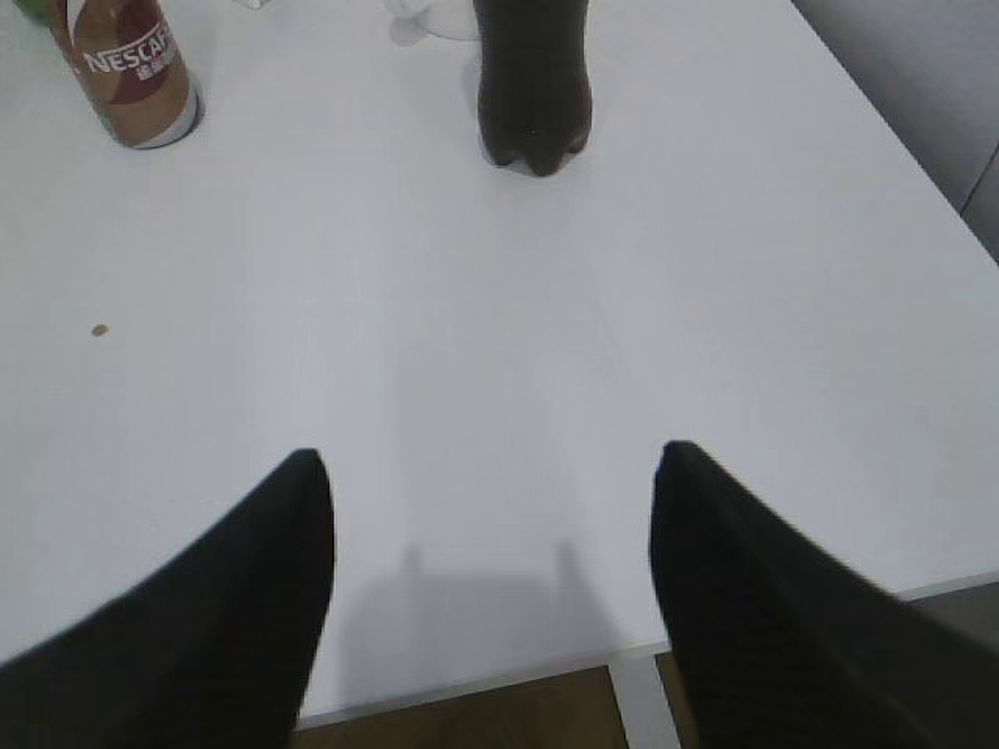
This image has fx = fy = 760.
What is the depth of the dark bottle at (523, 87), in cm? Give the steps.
Actual size ≈ 5.4 cm
Edge pixels: (478, 90), (589, 85)
Size in pixels = sqrt((589 - 478)^2 + (90 - 85)^2) = 111 px
Distance from the camera = focal length * actual size / size in pixels = 760 * 5.4 / 111 = 37.0 cm
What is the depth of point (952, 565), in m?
0.28
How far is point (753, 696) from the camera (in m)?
0.08
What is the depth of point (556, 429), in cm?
31.7
